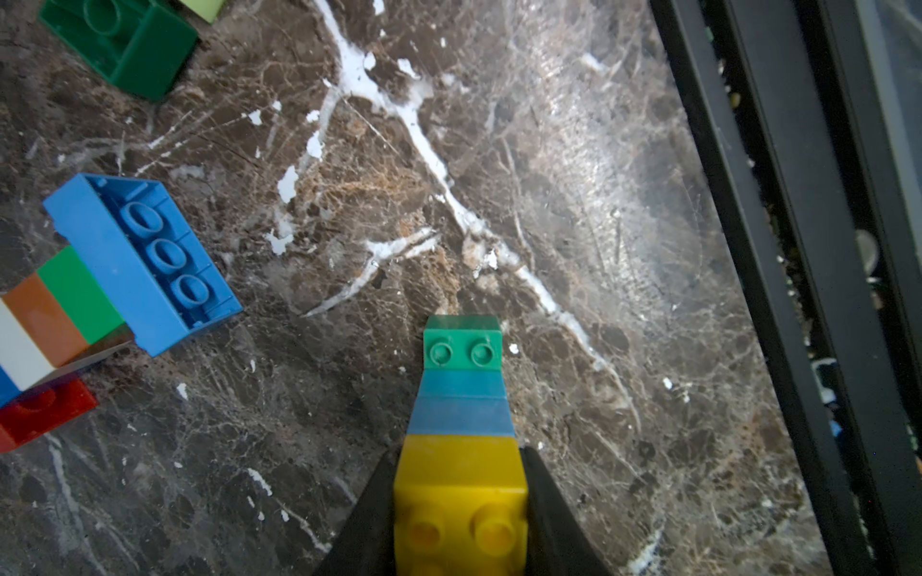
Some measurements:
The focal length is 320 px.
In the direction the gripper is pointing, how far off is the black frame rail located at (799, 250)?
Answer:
About 63 mm.
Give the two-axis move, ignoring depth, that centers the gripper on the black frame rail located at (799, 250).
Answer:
Right: 145 mm and up: 37 mm.
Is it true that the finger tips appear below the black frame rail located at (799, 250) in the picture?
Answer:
Yes.
